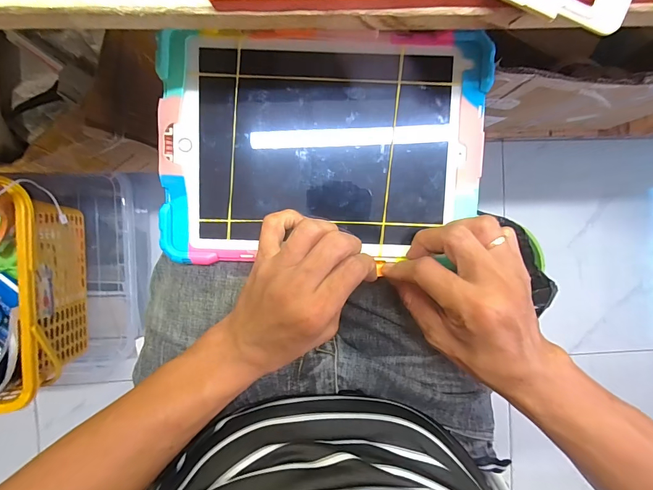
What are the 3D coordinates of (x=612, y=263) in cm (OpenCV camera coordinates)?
(72.4, 4.7, 93.6)

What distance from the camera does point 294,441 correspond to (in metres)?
0.261

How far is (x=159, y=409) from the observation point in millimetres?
256

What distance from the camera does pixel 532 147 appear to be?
3.011 ft

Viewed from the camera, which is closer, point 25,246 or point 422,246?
point 422,246

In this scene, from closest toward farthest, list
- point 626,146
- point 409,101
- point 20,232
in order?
point 409,101
point 20,232
point 626,146

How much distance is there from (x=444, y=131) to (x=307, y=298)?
0.171 meters

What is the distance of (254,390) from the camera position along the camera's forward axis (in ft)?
1.044

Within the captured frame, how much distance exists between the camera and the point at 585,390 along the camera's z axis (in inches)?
10.43

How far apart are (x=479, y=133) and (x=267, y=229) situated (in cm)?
18.3

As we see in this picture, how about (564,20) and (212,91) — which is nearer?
(564,20)

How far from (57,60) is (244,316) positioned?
0.593m

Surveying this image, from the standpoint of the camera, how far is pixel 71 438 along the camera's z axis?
254 millimetres

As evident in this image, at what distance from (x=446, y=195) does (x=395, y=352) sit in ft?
0.490

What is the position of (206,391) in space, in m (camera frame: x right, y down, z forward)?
(-0.087, 0.106, 0.264)

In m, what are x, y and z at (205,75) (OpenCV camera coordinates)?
(-0.095, -0.133, 0.281)

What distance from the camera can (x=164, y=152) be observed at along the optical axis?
0.943 feet

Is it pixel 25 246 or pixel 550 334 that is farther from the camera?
pixel 550 334

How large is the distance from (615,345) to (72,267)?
128.5 cm

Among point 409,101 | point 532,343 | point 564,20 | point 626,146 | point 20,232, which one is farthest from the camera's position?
point 626,146

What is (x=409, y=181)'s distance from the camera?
0.962 ft

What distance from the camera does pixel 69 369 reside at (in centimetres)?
69.8

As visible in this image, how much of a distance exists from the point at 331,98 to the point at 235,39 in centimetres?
8.6
